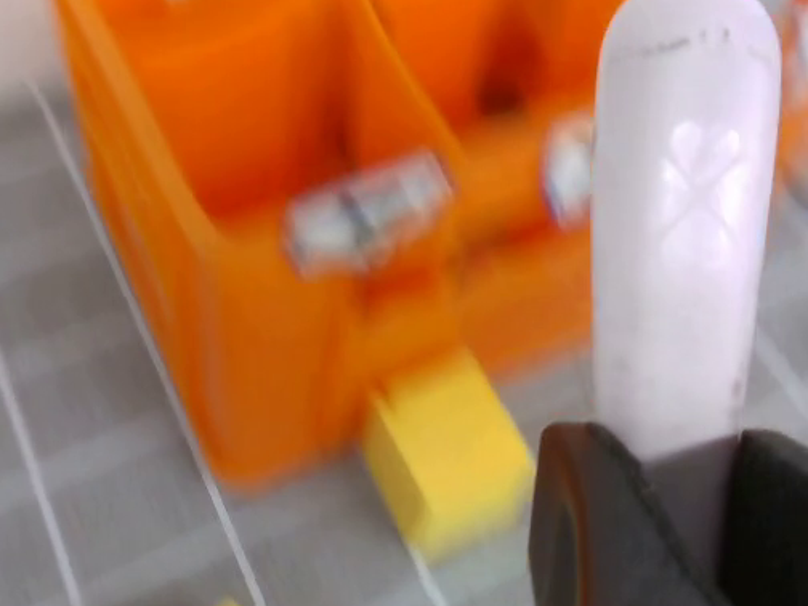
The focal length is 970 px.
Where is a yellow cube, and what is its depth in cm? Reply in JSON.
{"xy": [449, 460], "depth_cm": 27.9}
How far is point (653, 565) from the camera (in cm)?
8.1
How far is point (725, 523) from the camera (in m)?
0.11
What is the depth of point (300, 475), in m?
0.31
